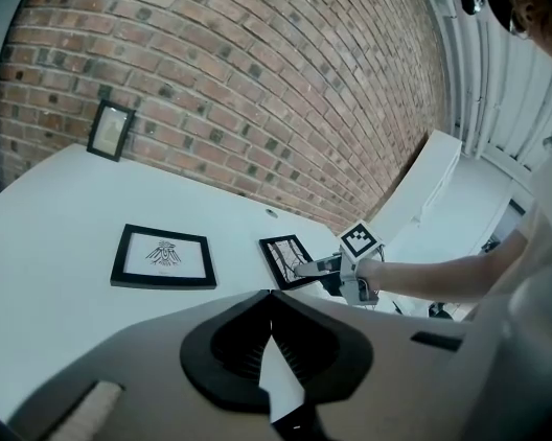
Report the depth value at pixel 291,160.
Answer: approximately 63.7 cm
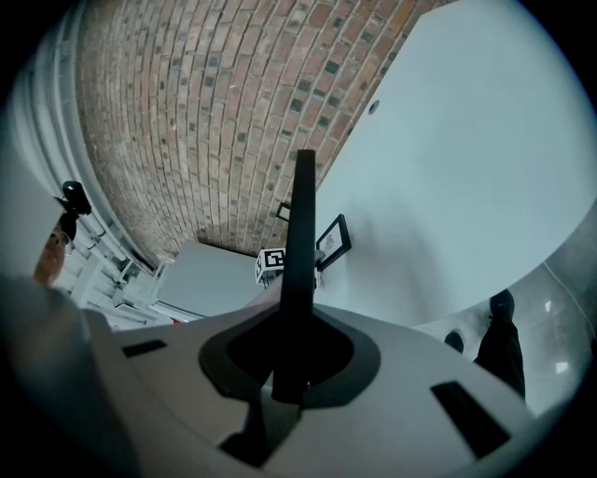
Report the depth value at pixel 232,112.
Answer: approximately 42.2 cm
